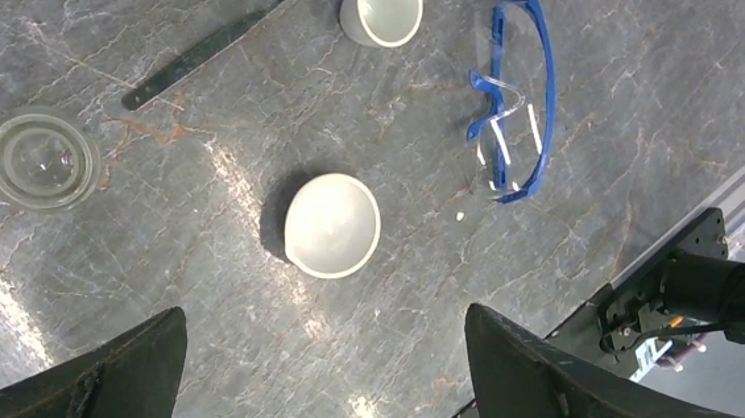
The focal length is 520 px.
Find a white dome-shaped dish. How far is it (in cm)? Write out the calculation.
Location: (332, 223)
Edge pixels: (332, 174), (332, 277)
Apparent size = 277 - 174 = 103 px
Physical size ≈ 6.5 cm
Distance from the camera = focal length · physical size / apparent size = 520 · 6.5 / 103 = 32.8 cm
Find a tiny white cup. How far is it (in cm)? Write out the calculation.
Location: (383, 5)
Edge pixels: (342, 4), (422, 4)
Apparent size = 422 - 342 = 80 px
Physical size ≈ 4.8 cm
Distance from the camera = focal length · physical size / apparent size = 520 · 4.8 / 80 = 31.2 cm
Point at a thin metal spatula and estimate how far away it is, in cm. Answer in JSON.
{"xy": [183, 65], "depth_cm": 28.5}
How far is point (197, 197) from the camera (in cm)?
30.1
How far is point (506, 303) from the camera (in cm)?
43.2
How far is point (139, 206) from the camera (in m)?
0.287
